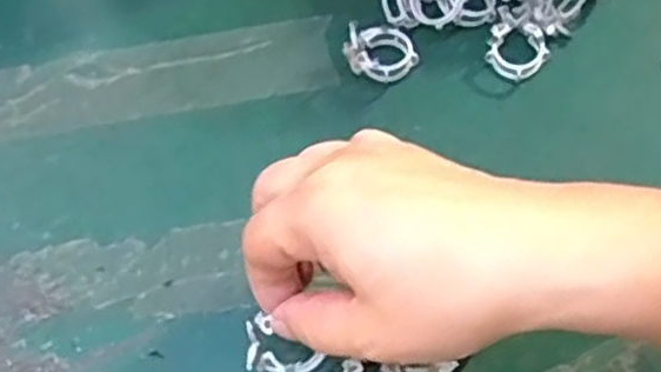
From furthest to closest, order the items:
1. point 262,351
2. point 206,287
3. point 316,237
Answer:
1. point 206,287
2. point 262,351
3. point 316,237

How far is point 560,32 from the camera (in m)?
0.40

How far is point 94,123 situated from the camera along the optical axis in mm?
400

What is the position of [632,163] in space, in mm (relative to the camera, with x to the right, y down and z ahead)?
(126, -10, 355)

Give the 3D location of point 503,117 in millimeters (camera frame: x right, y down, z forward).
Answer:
(77, -31, 380)

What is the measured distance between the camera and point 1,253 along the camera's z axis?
368 millimetres

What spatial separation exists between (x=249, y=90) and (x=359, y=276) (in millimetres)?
166

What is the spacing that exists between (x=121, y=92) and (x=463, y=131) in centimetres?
16.1

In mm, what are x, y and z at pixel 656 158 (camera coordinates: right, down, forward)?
(137, -12, 356)

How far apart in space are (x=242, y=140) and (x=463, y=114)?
0.328 ft

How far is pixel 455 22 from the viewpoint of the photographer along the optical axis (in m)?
0.41

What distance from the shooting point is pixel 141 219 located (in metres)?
0.37

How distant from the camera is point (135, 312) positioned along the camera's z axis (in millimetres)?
349

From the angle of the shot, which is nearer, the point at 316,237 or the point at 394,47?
the point at 316,237

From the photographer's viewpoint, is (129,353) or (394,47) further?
(394,47)

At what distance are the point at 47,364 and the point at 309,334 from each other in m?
0.12

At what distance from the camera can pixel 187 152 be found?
1.272 feet

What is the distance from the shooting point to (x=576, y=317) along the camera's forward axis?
24.7 cm

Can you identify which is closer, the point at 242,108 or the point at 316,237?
the point at 316,237

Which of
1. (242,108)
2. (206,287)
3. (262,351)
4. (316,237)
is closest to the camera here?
(316,237)

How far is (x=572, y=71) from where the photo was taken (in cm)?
38.8

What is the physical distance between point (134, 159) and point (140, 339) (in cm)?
8.8
